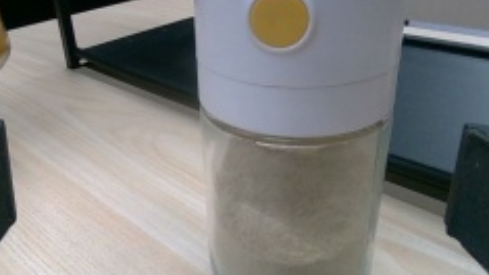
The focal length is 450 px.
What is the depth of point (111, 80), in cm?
40.6
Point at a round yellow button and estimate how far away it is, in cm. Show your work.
Location: (277, 11)
Edges: (250, 18), (309, 18)
Size in pixels = 309 - 250 = 59 px
Actual size ≈ 1.6 cm
Depth = focal length * actual size / size in pixels = 450 * 1.6 / 59 = 12.2 cm
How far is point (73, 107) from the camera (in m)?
0.356
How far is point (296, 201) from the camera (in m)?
0.147
